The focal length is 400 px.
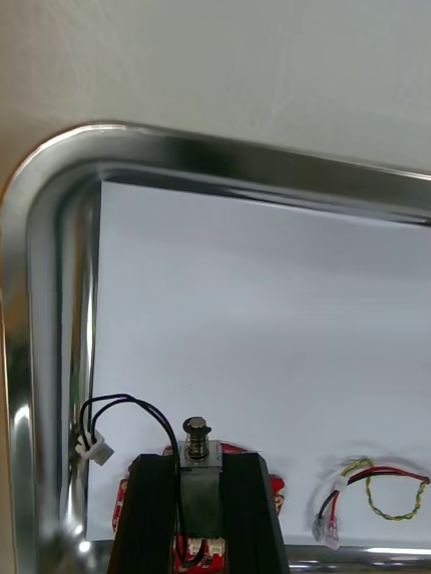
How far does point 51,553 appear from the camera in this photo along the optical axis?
0.20 m

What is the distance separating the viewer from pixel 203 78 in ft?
0.45

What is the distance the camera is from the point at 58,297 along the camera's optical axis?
151mm

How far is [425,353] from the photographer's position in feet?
0.64

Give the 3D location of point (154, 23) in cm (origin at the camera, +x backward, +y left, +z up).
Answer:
(-13.0, 2.0, 8.9)

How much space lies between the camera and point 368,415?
0.21m

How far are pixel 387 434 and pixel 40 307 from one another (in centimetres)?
18.8

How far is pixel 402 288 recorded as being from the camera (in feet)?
0.58

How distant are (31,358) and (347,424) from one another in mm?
159

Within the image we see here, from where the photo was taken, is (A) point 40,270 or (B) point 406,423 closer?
(A) point 40,270

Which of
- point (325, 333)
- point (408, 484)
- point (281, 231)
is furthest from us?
point (408, 484)

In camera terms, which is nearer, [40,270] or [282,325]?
[40,270]

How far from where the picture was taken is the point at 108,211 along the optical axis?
0.492ft

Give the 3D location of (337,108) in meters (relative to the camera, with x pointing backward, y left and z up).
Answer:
(-0.147, -0.045, 0.067)

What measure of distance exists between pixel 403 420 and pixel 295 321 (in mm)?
91

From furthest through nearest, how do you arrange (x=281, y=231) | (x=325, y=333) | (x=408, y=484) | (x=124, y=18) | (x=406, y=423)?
(x=408, y=484)
(x=406, y=423)
(x=325, y=333)
(x=281, y=231)
(x=124, y=18)

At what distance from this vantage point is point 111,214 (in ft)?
0.49

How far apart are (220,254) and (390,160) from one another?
77mm

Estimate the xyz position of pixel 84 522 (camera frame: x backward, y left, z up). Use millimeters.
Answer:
(-221, 74, -134)

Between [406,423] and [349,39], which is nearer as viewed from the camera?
[349,39]

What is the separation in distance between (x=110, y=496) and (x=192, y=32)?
225mm

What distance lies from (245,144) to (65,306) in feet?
0.31

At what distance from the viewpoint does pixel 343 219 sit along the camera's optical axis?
0.16 meters
